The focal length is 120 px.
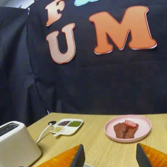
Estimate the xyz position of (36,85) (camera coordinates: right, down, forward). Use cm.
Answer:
(-49.2, 1.6, 121.4)

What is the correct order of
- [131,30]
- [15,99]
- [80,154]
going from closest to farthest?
1. [80,154]
2. [131,30]
3. [15,99]

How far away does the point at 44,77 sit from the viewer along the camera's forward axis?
45.95 inches

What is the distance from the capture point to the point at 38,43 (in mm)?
1124

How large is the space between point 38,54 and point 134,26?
2.976 ft

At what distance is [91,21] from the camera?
0.742 m

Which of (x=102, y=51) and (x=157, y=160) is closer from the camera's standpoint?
(x=157, y=160)

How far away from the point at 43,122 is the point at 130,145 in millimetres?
599

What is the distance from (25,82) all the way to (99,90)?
0.784 meters

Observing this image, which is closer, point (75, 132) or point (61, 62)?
point (75, 132)

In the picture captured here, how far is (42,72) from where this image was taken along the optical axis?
1.165m

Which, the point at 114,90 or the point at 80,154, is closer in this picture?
the point at 80,154

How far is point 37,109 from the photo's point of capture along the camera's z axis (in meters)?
1.177

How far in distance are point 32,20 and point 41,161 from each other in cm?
145.6

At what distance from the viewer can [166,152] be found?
26.8 cm

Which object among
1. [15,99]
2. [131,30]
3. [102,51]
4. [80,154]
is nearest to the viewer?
[80,154]

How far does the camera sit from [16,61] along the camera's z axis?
44.51 inches

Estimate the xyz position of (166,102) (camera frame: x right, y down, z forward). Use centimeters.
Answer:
(47.5, 12.2, 58.7)

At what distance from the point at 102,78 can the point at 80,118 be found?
32.6 cm

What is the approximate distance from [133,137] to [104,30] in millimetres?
699

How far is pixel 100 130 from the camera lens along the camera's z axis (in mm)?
539

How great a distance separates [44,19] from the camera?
1016mm

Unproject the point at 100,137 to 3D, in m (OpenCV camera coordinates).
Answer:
(0.066, 0.264, 0.476)
